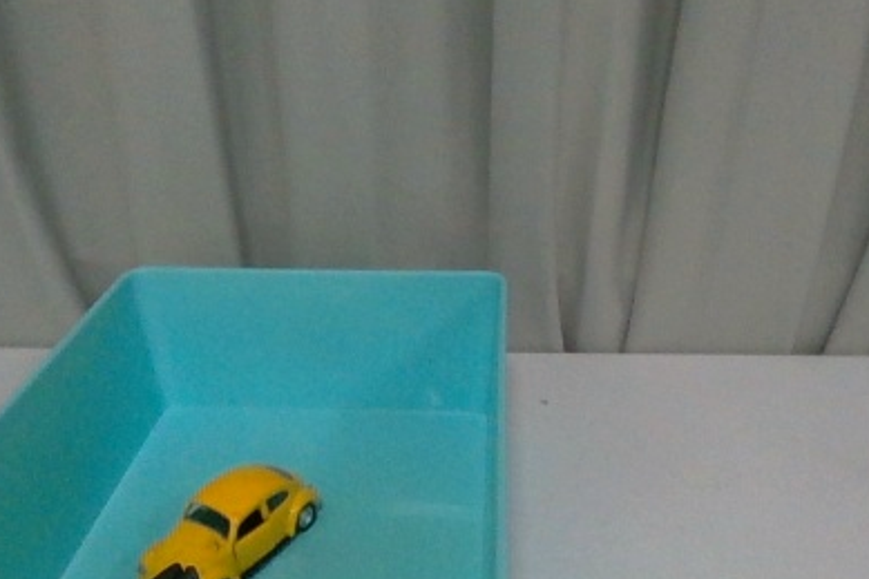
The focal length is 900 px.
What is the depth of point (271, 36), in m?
0.544
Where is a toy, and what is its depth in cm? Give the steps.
Location: (253, 506)
Endpoints: (194, 498), (257, 567)
Apparent size = sqrt((257 - 194)^2 + (567 - 498)^2) = 93 px
Actual size ≈ 4.7 cm
Distance = focal length * actual size / apparent size = 900 * 4.7 / 93 = 45.5 cm
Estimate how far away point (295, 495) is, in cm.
47.0
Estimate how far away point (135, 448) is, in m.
0.544
